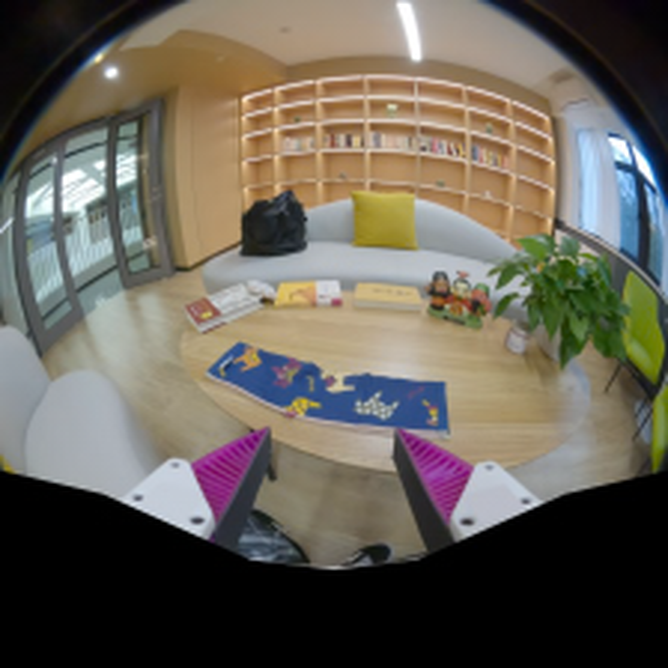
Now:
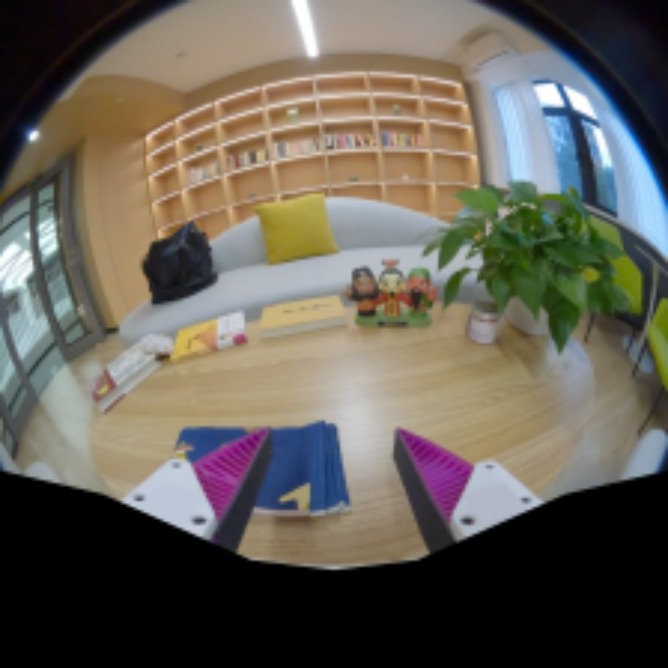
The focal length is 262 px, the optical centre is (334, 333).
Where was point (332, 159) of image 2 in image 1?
[424, 160]
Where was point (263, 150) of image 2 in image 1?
[360, 136]
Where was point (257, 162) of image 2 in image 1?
[353, 146]
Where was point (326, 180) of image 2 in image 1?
[415, 178]
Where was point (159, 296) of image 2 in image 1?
[251, 250]
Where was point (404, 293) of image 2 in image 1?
[467, 300]
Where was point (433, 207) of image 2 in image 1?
[508, 228]
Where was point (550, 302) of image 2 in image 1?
[564, 333]
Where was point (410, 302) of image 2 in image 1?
[470, 307]
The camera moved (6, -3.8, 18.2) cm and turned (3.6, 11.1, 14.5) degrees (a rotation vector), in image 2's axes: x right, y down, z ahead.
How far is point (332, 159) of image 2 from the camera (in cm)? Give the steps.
Same point in image 1: (424, 160)
Lens distortion: too large to triangulate
Depth: about 241.5 cm
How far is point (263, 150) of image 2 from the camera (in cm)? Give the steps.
Same point in image 1: (360, 136)
Lens distortion: too large to triangulate
Depth: about 232.6 cm
